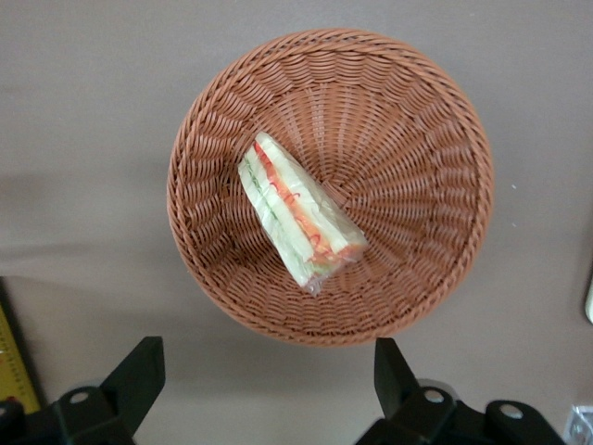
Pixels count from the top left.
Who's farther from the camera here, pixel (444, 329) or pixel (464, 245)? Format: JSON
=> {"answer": "pixel (444, 329)"}
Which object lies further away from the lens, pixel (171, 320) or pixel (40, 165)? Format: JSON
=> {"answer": "pixel (171, 320)"}
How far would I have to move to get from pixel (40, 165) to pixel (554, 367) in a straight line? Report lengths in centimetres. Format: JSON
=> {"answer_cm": 64}
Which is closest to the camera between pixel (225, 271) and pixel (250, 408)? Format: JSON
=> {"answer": "pixel (225, 271)"}
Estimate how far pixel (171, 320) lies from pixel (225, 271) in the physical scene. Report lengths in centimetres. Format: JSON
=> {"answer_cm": 12}
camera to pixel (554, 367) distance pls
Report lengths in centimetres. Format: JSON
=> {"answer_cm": 45}
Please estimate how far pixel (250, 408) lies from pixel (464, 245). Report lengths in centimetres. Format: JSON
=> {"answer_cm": 34}
